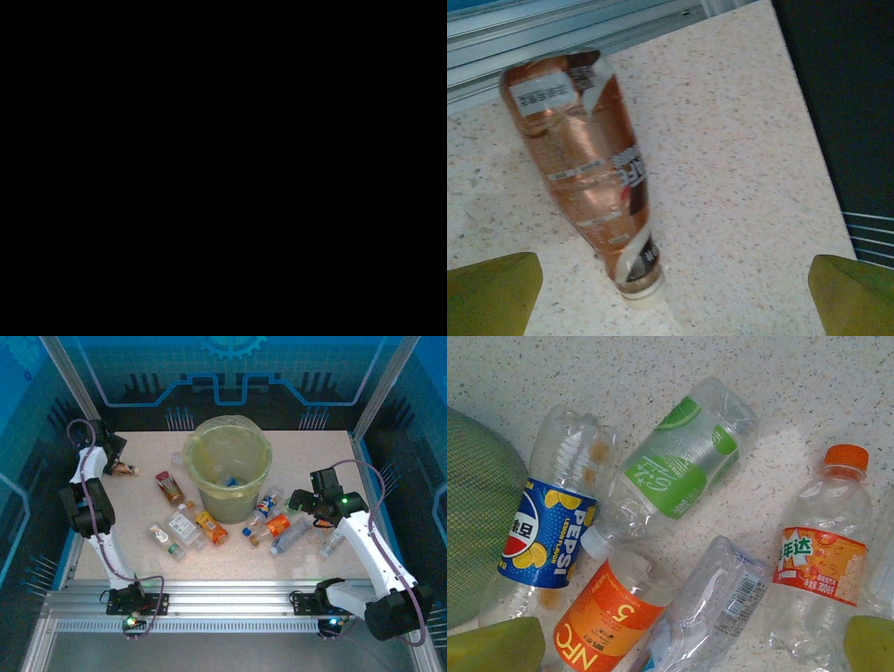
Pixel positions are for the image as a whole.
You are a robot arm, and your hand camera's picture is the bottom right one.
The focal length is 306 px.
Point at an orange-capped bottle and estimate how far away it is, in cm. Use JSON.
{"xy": [823, 554], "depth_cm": 19.7}
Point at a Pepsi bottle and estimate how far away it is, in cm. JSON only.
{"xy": [547, 531], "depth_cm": 22.8}
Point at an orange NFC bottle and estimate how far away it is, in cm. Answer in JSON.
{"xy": [605, 620], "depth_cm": 20.8}
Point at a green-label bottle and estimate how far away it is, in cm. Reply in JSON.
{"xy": [679, 476], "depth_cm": 21.3}
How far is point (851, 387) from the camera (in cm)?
25.0
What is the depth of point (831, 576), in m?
0.194
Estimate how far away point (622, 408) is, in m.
0.284
